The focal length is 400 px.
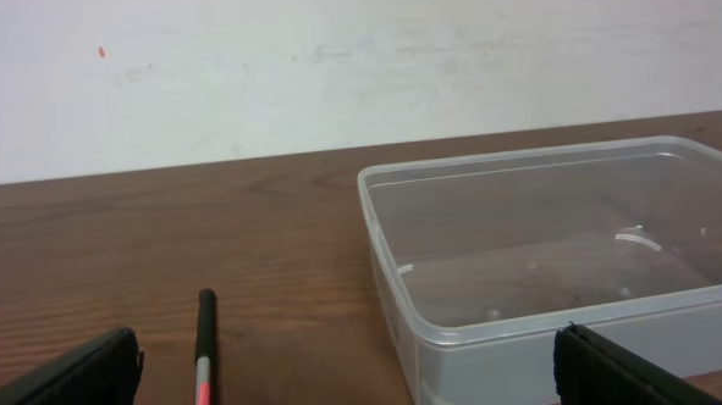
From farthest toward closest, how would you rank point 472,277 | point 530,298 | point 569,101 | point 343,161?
point 569,101 → point 343,161 → point 472,277 → point 530,298

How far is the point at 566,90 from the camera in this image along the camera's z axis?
62.1 cm

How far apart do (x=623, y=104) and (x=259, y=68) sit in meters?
0.579

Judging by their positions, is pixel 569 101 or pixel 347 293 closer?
pixel 347 293

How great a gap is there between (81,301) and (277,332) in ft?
0.617

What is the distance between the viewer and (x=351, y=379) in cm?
27.5

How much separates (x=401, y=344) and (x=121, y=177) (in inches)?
19.67

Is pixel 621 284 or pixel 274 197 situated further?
pixel 274 197

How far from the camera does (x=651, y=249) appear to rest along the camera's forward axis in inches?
15.29

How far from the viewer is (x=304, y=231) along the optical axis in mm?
435

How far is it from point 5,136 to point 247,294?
1.488 ft

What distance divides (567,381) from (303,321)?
0.262 m

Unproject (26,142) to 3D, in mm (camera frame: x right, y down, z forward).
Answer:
(-459, -83, 537)

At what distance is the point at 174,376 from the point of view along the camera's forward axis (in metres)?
0.281

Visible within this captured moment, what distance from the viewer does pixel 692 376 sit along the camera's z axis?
26.7 centimetres

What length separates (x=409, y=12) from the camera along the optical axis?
1.729 feet

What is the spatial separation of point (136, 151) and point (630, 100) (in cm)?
77.5

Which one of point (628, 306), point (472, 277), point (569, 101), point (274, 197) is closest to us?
point (628, 306)

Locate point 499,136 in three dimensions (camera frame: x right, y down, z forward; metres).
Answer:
(0.222, -0.107, 0.639)

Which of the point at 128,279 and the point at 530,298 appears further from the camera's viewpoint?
the point at 128,279

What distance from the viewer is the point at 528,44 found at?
57.6cm

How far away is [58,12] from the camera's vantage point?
1.551 feet

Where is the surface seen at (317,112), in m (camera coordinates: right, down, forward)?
(-0.064, -0.130, 0.575)
